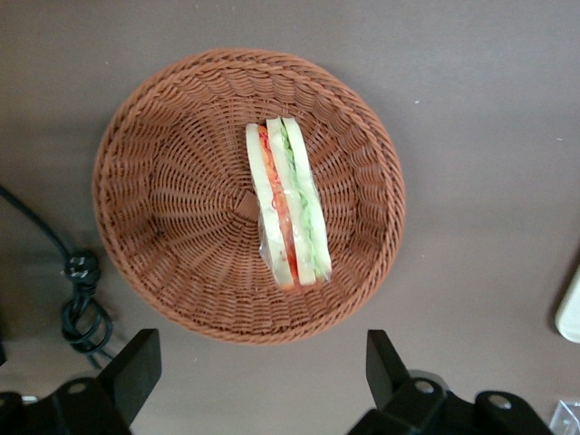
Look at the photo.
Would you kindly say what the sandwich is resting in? The sandwich is resting in a round, brown woven basket.
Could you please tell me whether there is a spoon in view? No, there is no spoon in view.
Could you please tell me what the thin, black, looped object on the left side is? A black cable
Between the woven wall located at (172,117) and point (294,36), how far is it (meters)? 0.136 m
